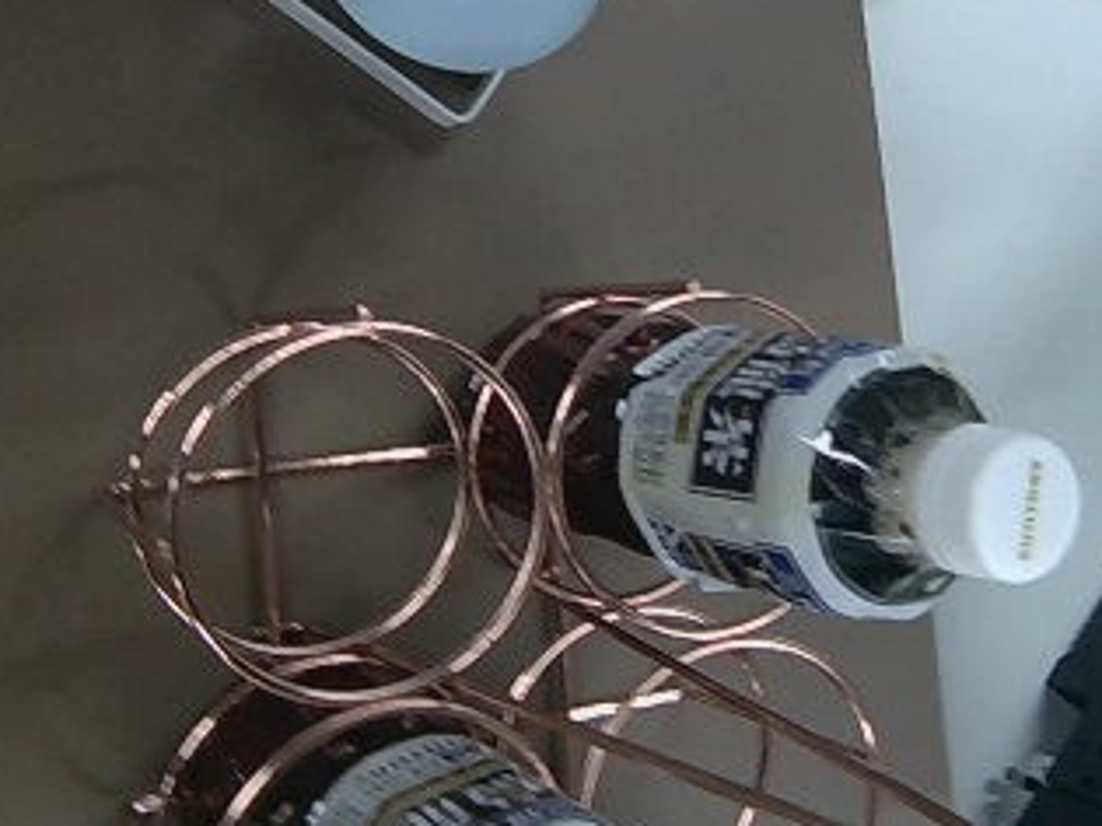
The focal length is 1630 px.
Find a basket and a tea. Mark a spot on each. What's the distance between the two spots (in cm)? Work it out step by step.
Basket: at (547, 663), depth ≈ 48.0 cm
Tea: at (781, 474), depth ≈ 33.5 cm
Offset in the image plane ≈ 9.2 cm
Depth offset = 48.0 − 33.5 = 14.5 cm
Distance = √(offset in the image plane² + depth offset²) = √(9.2² + 14.5²) = 17.2 cm
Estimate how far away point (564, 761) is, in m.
0.498
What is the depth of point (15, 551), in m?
0.437
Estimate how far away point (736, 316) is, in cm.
53.0
